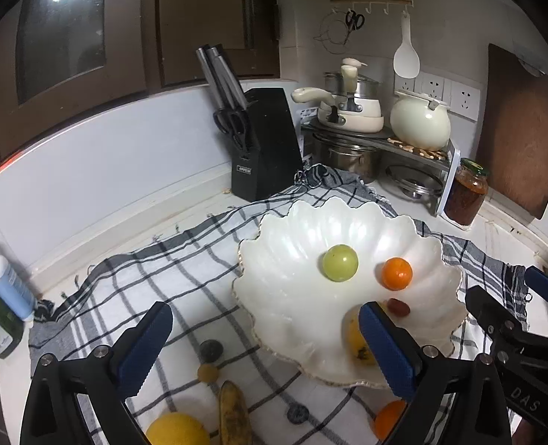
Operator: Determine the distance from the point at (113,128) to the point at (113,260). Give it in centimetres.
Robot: 23.1cm
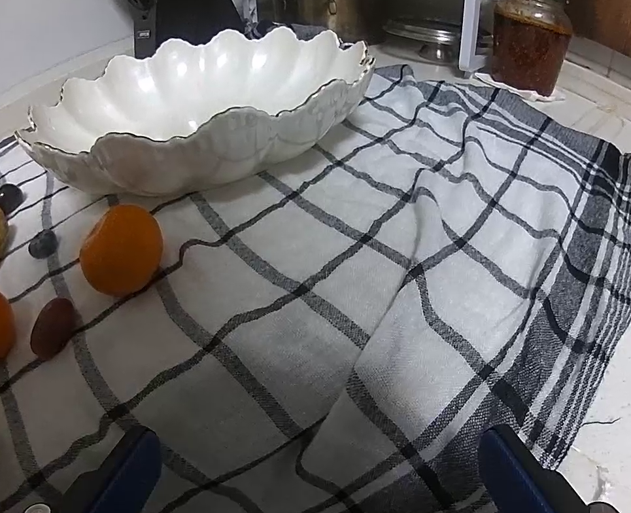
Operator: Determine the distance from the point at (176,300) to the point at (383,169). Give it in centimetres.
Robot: 16.8cm
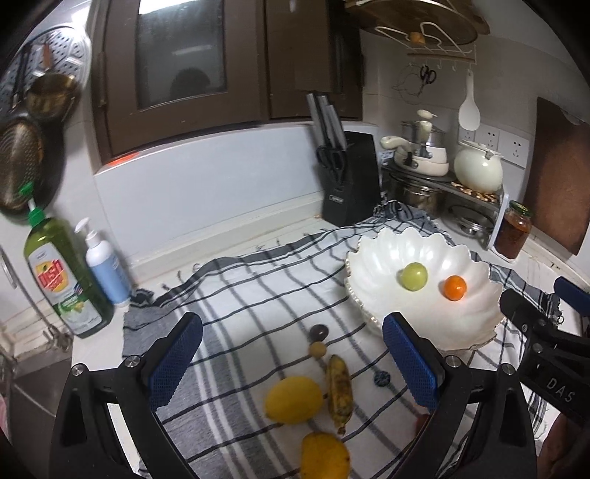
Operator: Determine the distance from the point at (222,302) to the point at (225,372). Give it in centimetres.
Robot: 13.4cm
